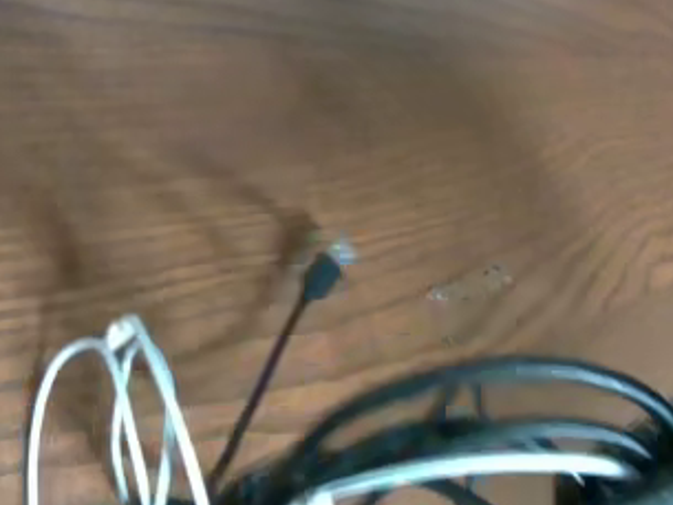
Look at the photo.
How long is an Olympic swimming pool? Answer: 50 metres
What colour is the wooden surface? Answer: Brown
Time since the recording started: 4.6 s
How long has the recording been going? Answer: 4.6 s
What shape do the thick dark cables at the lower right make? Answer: They make curved arcs.
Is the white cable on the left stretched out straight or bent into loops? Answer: It is bent into loops.
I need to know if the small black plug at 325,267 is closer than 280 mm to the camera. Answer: No
